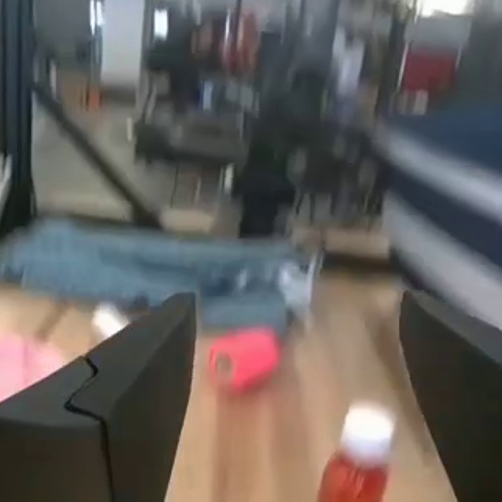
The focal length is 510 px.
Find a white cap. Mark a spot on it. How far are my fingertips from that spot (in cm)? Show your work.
Where the fingertips would meet: pixel (301, 312), depth ~ 10.9 cm
White cap: pixel (368, 424), depth ~ 29.8 cm
Forward = object depth - fingertip depth = 29.8 - 10.9 = 18.9 cm
Right of the fingertips ~ 5.8 cm
Down from the fingertips ~ 9.9 cm
Straight-line distance = sqrt(forward**2 + right**2 + down**2) = sqrt(18.9**2 + 5.8**2 + 9.9**2) = 22.1 cm
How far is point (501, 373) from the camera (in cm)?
7.0
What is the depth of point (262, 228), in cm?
75.9
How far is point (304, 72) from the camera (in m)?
0.580
